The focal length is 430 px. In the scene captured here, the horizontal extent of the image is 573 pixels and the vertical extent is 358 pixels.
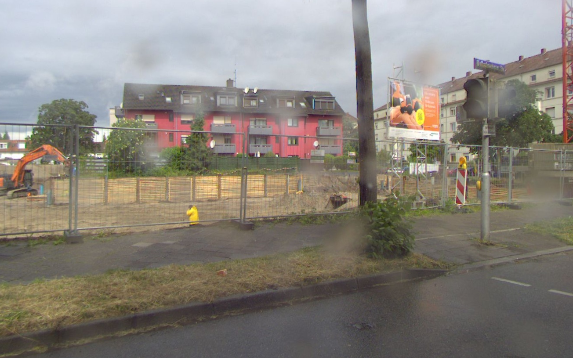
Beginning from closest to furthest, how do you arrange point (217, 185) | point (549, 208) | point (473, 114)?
point (473, 114) < point (549, 208) < point (217, 185)

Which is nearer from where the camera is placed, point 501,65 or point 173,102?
point 501,65

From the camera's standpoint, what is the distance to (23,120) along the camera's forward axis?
6.79 metres

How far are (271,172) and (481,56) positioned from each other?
42.8 meters

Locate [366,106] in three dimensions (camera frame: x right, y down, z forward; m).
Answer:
(1.25, -1.10, 6.93)

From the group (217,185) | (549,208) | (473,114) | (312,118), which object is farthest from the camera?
(312,118)

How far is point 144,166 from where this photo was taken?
44124mm

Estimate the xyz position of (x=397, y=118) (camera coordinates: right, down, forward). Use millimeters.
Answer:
(3941, -2080, 15852)

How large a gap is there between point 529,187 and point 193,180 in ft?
98.5

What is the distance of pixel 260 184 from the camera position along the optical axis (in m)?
50.3

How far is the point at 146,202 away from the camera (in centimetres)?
3870

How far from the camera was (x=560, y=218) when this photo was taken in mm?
10974

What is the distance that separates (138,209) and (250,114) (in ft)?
118

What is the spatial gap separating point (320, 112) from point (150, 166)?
108 ft

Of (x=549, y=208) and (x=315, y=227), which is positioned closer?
(x=315, y=227)

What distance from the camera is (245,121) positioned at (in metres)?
65.3

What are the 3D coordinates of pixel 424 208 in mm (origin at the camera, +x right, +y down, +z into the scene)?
(3913, 803, 12863)

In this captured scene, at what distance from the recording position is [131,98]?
195 feet

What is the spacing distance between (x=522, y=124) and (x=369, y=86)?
4258cm

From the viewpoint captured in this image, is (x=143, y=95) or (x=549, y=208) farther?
(x=143, y=95)

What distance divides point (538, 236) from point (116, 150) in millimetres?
39123

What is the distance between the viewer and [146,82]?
6438 centimetres

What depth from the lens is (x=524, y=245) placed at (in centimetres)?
857
